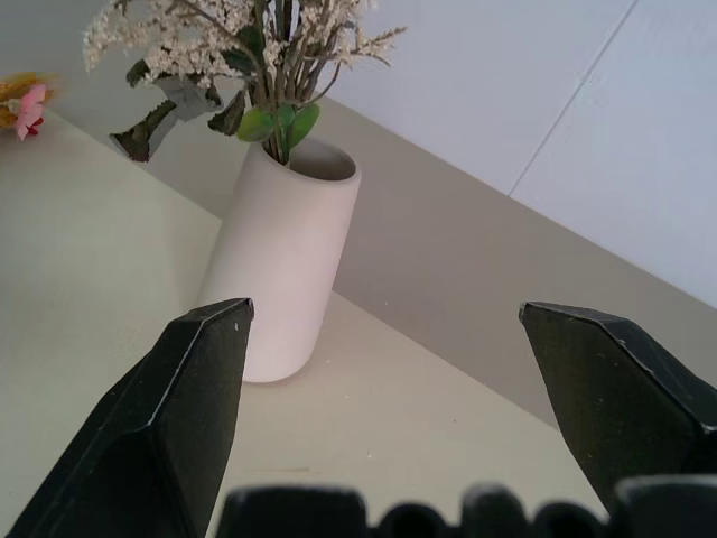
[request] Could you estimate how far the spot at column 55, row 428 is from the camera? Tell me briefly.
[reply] The estimated depth of the spot at column 55, row 428 from the camera is 8.8 in.
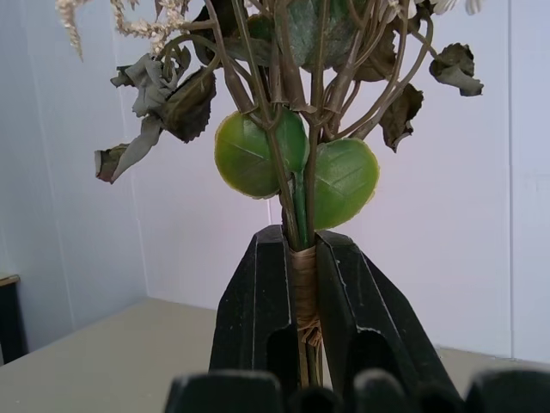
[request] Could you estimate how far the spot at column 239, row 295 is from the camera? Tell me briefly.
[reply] The estimated depth of the spot at column 239, row 295 from the camera is 2.6 in.
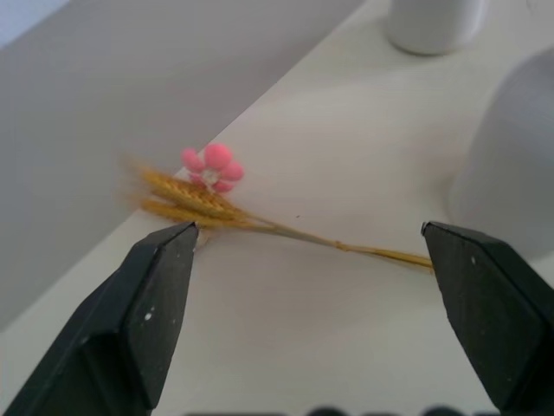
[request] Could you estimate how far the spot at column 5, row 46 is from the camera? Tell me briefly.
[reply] The estimated depth of the spot at column 5, row 46 from the camera is 18.7 in.
